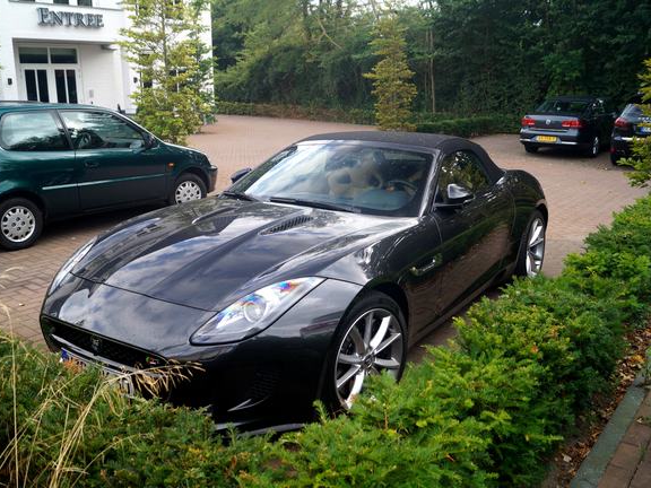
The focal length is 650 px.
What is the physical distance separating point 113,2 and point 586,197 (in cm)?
2570

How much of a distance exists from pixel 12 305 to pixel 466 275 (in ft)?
12.8

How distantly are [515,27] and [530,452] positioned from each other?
2500 centimetres

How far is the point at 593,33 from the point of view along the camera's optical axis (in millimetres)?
21046

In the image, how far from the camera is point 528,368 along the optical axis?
3021mm

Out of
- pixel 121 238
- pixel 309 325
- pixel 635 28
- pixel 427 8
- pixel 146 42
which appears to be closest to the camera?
pixel 309 325

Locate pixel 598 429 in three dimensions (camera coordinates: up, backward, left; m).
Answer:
(-1.08, -3.80, -1.59)

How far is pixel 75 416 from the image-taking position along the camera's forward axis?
2.23 metres

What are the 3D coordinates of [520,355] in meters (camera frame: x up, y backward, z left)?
(-0.55, -3.25, -0.97)

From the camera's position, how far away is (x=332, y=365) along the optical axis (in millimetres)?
3418

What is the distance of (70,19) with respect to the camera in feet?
95.1

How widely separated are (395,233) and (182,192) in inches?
234

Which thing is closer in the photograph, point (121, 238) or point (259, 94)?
point (121, 238)

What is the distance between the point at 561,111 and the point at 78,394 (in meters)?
17.6

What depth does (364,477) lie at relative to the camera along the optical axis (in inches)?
79.0

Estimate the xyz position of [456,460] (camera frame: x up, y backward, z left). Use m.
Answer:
(-0.80, -2.42, -0.48)

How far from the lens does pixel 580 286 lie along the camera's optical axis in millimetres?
4527

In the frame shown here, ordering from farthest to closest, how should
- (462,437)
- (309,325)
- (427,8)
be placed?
1. (427,8)
2. (309,325)
3. (462,437)

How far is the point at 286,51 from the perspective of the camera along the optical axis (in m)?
36.8

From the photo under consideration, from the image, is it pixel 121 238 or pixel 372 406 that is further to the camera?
pixel 121 238

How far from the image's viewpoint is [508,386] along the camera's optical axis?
2929mm

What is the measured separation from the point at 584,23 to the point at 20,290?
19.9m
